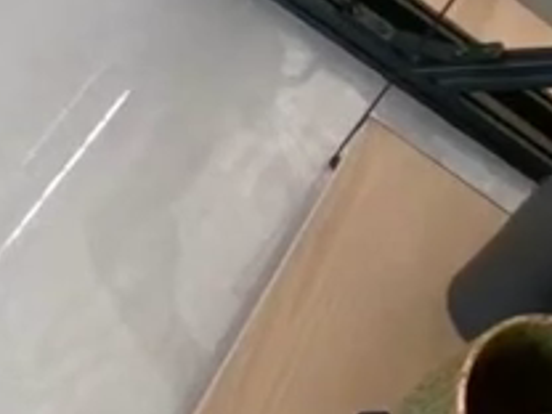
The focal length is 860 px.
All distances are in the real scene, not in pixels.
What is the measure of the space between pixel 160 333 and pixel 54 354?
5.7 cm

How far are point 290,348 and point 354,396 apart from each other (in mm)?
42

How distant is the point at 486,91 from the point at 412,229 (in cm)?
13.2

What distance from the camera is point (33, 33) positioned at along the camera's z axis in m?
0.548

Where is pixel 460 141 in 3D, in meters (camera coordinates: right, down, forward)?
(0.129, -0.045, 0.596)

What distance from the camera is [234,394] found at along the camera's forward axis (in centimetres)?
41.9

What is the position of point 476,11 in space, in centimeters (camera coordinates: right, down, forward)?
(15.0, -14.4, 64.4)

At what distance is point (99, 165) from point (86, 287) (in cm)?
8.0

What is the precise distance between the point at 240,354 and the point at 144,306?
0.234ft

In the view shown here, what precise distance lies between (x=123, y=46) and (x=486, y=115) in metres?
0.240

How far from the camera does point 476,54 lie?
548 millimetres

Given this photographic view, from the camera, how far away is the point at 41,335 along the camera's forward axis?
1.462ft

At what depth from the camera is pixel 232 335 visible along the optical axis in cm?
48.7

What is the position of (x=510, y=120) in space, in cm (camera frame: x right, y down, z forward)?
(16.4, -6.0, 59.1)

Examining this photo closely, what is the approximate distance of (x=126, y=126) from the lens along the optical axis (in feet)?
1.764

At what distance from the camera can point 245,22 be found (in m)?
0.631

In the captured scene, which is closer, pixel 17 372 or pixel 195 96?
pixel 17 372

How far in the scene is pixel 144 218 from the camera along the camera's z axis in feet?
1.664

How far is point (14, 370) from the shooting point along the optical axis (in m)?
0.431
